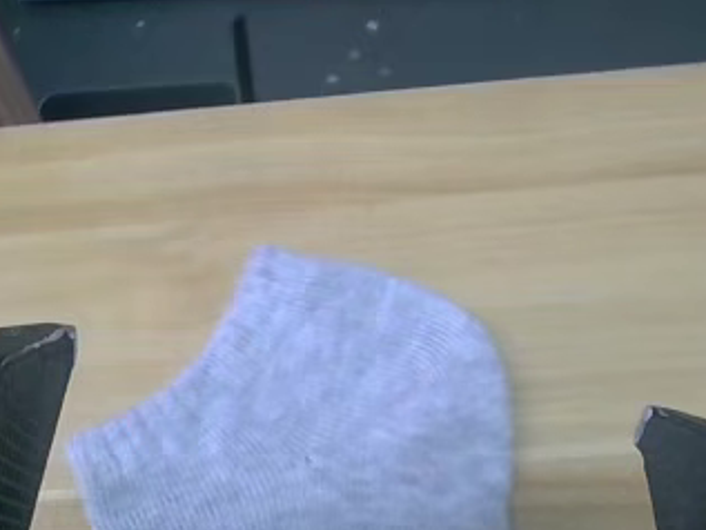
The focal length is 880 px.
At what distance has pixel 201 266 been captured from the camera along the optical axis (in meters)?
0.20

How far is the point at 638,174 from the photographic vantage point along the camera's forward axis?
21.1cm

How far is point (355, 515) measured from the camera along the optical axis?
0.510ft

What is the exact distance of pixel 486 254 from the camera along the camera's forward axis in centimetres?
20.0

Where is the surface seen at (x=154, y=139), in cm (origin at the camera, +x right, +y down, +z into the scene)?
(-5.2, -3.2, 22.6)

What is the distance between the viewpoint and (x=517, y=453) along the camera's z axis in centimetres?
16.8

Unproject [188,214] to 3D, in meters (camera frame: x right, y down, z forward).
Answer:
(-0.040, -0.012, 0.211)

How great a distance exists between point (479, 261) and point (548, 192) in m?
0.03

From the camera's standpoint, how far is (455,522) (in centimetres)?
15.4

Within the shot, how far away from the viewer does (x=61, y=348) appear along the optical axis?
0.10 m

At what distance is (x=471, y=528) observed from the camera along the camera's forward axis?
0.15 meters

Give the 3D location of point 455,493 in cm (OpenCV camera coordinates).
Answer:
(1.9, 4.2, 15.8)

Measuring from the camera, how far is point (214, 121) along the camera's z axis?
228mm

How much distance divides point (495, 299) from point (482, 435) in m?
0.04

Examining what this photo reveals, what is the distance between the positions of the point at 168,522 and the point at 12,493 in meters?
0.09
